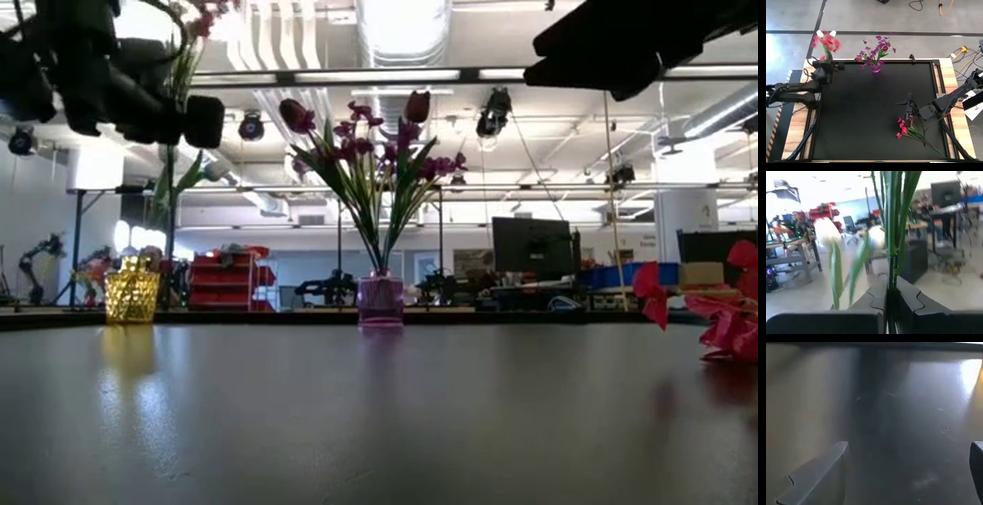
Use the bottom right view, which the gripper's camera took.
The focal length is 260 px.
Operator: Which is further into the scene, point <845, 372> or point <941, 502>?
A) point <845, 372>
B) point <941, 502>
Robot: A
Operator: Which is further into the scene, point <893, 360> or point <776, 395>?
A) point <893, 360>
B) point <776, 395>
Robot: A
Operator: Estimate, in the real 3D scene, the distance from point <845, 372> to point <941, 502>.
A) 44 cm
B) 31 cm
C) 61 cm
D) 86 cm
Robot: B
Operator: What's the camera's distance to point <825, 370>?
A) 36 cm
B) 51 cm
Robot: B
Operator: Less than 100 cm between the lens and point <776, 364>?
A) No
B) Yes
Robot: B
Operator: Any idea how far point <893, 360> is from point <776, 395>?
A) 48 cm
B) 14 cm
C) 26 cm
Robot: C
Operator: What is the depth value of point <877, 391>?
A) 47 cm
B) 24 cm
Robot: A
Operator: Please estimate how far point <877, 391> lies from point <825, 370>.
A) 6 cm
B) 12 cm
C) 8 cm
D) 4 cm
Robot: B
